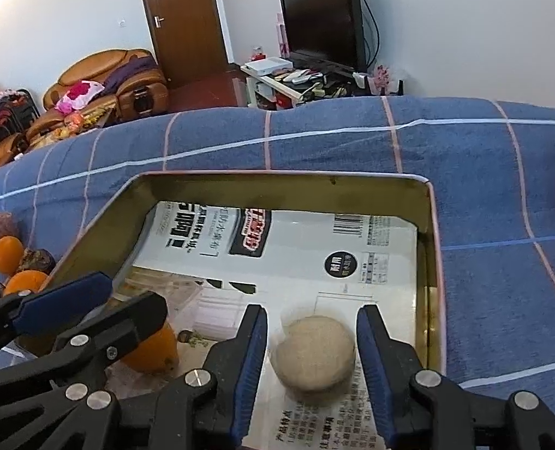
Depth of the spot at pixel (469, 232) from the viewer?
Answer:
19.3 centimeters
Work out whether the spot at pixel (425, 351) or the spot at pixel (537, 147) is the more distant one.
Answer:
The spot at pixel (537, 147)
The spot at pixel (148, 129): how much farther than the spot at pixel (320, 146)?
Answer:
5.2 centimeters
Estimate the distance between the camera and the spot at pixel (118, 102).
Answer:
283.2 centimeters
